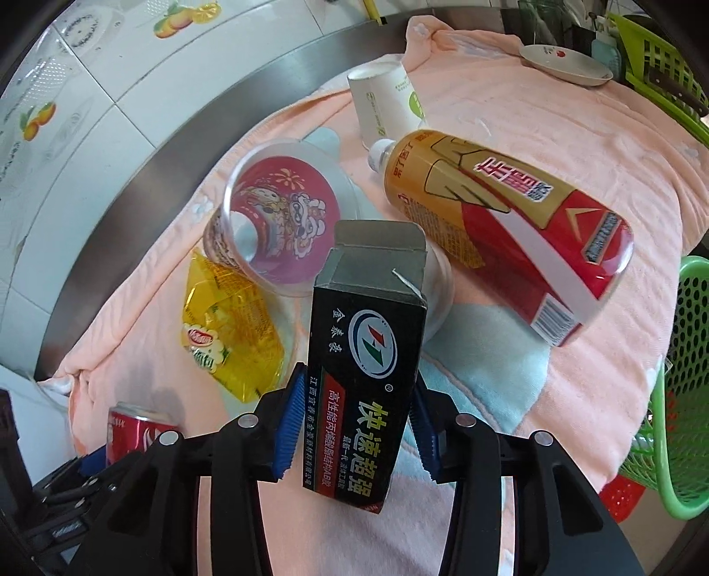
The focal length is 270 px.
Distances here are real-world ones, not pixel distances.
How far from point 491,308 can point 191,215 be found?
0.349 meters

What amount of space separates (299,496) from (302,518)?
1.5 centimetres

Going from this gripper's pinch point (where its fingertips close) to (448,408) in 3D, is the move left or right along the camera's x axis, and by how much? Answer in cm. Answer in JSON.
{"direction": "right", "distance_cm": 3.1}

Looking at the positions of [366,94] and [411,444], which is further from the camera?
[366,94]

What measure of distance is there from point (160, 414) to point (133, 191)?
288 mm

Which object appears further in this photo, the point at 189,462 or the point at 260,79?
the point at 260,79

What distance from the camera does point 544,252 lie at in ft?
0.285

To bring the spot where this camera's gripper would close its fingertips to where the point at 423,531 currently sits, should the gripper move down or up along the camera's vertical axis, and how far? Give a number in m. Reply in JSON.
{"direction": "down", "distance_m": 0.085}

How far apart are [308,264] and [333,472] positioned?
0.430 ft

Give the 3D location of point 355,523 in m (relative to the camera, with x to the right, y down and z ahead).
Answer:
(0.001, 0.124, 0.115)

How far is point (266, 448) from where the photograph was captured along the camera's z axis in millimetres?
69

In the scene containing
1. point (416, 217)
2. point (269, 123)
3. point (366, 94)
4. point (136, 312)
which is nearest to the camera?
point (416, 217)

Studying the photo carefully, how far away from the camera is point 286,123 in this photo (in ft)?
1.044

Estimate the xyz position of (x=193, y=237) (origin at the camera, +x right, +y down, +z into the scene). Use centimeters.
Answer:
(-19.6, -7.8, 28.8)

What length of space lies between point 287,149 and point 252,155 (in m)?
0.026

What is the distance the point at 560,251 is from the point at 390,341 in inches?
3.00

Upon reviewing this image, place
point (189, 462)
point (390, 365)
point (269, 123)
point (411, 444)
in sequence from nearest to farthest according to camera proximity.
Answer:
1. point (189, 462)
2. point (390, 365)
3. point (411, 444)
4. point (269, 123)

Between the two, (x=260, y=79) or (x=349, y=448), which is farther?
(x=260, y=79)

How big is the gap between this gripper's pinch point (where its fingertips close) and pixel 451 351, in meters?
0.056

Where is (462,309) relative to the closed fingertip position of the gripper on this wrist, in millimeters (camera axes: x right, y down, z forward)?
(63, -32, 22)

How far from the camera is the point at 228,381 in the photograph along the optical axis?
0.149 metres

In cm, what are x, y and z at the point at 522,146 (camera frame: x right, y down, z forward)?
(15.8, -14.4, 18.8)

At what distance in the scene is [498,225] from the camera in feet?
0.335

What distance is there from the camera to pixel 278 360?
16.3 cm

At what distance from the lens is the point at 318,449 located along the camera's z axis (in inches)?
4.26

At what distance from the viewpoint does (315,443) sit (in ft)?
0.356

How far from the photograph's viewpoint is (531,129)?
19.3cm
